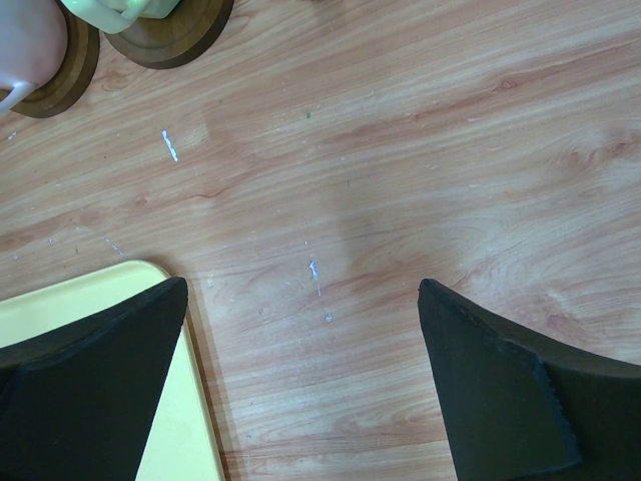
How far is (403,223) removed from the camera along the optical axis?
24.4cm

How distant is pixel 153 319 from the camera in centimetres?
12.1

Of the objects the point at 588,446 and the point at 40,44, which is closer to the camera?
the point at 588,446

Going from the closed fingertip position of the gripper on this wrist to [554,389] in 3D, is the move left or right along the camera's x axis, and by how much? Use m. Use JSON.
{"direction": "right", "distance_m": 0.047}

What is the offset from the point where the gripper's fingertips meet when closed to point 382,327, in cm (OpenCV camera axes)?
(4.7, 3.7, 9.7)

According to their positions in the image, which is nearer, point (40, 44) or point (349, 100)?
point (349, 100)

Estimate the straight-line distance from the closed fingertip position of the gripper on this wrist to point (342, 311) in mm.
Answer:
110

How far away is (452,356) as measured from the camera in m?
0.11

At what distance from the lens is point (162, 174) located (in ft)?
0.95

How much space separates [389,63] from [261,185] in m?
0.12

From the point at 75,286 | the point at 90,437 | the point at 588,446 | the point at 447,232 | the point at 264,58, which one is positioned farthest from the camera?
the point at 75,286

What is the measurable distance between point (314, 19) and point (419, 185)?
0.13 metres

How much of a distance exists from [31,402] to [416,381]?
0.21 meters

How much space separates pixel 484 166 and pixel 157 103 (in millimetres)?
235

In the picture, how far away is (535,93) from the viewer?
8.90 inches

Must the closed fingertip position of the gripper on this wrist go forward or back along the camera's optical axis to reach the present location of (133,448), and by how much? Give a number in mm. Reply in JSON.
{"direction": "back", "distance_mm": 40}

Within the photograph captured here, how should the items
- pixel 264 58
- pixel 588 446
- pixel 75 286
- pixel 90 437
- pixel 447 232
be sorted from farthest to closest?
1. pixel 75 286
2. pixel 264 58
3. pixel 447 232
4. pixel 90 437
5. pixel 588 446

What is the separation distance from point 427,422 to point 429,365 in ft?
0.12

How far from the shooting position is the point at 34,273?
12.56 inches

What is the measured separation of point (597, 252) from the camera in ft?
0.71

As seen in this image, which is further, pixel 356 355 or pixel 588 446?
pixel 356 355

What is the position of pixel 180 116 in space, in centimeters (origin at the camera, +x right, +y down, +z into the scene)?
(-10.1, -8.9, 28.6)

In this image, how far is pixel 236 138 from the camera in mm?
274

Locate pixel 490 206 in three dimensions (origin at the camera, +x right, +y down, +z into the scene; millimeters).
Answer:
(103, -18, 231)

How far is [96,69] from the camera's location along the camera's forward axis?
0.31m

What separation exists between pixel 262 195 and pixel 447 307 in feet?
0.58

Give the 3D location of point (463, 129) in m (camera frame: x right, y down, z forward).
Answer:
(0.089, -0.066, 0.236)
